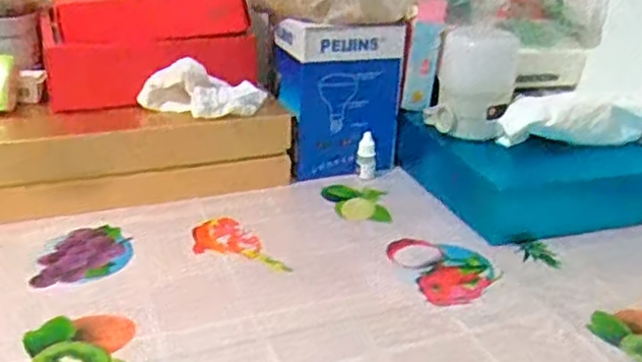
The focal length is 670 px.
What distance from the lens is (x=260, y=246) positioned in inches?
24.47

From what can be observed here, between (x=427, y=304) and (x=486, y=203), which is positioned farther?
(x=486, y=203)

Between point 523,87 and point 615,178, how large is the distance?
0.598 ft

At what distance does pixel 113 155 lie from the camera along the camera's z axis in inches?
27.10

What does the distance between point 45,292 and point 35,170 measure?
0.162 m

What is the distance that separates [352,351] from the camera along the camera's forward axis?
0.488 meters

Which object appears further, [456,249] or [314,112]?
[314,112]

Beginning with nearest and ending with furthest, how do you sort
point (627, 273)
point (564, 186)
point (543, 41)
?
point (627, 273), point (564, 186), point (543, 41)

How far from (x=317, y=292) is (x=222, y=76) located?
0.972 ft

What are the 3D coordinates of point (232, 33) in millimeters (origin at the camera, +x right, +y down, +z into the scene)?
(-97, -162, 736)

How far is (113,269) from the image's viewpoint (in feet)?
1.922

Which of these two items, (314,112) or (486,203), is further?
(314,112)

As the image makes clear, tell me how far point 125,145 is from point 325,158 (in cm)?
21.7

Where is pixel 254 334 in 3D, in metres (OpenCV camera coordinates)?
(-0.050, 0.114, 0.501)

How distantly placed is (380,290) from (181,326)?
6.59 inches

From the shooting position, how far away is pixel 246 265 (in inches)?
23.39

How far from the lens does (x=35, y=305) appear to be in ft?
1.734

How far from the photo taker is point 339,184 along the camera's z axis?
2.479 feet

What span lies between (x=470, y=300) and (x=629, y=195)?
247 millimetres

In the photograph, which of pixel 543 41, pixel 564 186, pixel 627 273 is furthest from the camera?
pixel 543 41

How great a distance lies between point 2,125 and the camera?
67.0cm

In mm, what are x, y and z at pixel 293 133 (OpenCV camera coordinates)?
(-31, -52, 736)

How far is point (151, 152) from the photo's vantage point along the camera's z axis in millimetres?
698
